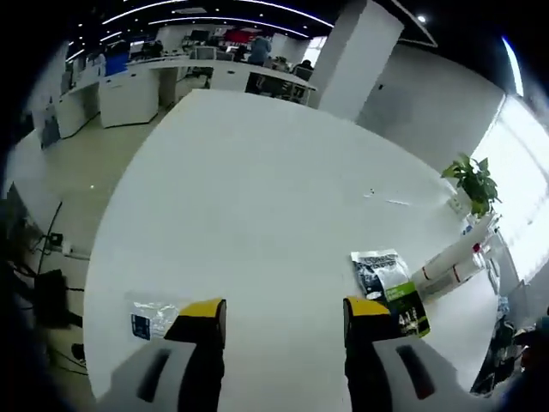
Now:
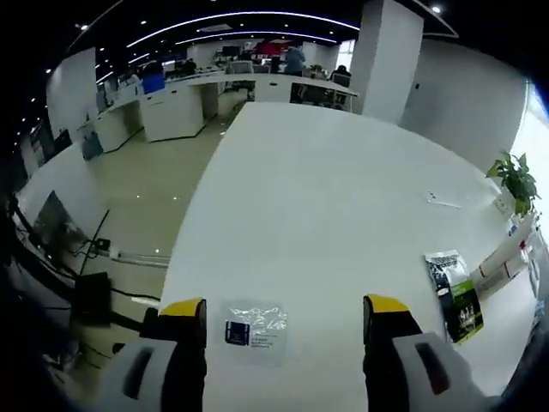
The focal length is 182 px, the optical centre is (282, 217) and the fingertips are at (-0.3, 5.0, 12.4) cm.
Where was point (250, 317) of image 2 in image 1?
[149, 311]
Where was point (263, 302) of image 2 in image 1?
[169, 297]
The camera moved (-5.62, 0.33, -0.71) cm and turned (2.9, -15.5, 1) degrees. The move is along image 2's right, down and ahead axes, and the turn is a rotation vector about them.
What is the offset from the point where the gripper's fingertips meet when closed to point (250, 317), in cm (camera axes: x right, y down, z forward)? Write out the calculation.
Match in image 1: (149, 311)
Lens distortion: too large to triangulate
Depth by eye: about 15.1 cm
Right of the camera: about -3.1 cm
Down from the camera: about 9.4 cm
Offset = (right, down, depth) - fingertips = (-3.1, 9.4, 15.1) - (-0.3, 5.0, 12.4) = (-2.8, 4.4, 2.7) cm
Between the fingers? no
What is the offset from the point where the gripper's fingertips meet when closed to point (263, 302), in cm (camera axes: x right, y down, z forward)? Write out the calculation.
Match in image 1: (169, 297)
Lens distortion: too large to triangulate
Depth by eye: about 16.3 cm
Right of the camera: about -1.8 cm
Down from the camera: about 8.3 cm
Offset = (right, down, depth) - fingertips = (-1.8, 8.3, 16.3) - (-0.3, 5.0, 12.4) = (-1.5, 3.3, 3.9) cm
Between the fingers? no
